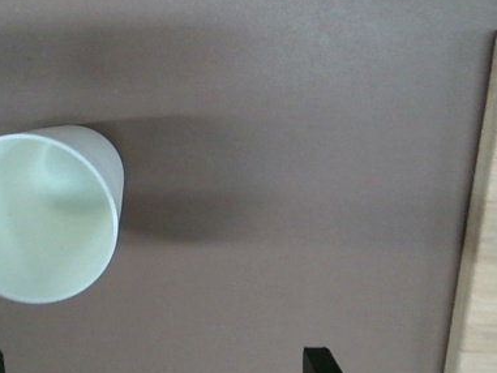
Query: Were the cup at (51, 213) dragged directly toward the gripper, would it drift left or right in this view?
Result: right
Query: With pixel x increasing to the right, is the image centre's x minus the cup at (51, 213)'s x-coordinate positive or negative?
Result: positive
